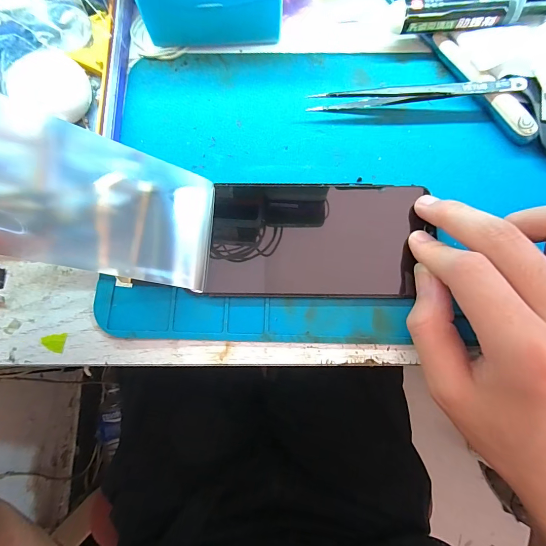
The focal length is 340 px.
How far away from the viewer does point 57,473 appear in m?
0.83

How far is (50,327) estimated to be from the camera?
202 millimetres

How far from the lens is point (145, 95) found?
0.763 feet

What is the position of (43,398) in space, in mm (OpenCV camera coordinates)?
(-527, 290, 783)

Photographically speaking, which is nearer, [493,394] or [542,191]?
[493,394]

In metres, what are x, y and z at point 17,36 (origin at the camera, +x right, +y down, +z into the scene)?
(-0.161, -0.149, 0.216)

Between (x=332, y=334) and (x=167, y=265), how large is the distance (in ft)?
0.34

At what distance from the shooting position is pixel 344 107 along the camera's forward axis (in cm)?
22.3

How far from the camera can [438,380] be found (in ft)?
0.54

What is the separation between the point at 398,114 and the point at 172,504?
1.428ft

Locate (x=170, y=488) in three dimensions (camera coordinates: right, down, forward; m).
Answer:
(-0.115, 0.242, 0.379)

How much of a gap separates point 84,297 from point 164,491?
11.31 inches

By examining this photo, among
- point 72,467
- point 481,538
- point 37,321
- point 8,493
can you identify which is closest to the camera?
point 37,321

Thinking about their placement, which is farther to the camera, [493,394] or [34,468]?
[34,468]

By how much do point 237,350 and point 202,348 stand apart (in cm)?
2.1

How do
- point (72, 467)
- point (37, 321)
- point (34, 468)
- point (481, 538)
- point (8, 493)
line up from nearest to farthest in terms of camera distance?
1. point (37, 321)
2. point (481, 538)
3. point (8, 493)
4. point (34, 468)
5. point (72, 467)

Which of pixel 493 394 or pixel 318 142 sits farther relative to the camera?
pixel 318 142

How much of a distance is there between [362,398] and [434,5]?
1.348 ft

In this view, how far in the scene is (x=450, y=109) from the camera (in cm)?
21.8

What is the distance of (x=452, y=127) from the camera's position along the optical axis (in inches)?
8.55

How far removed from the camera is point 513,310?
13.5 cm

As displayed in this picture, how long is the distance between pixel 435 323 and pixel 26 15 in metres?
0.31

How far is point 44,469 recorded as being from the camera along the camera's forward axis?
791 mm
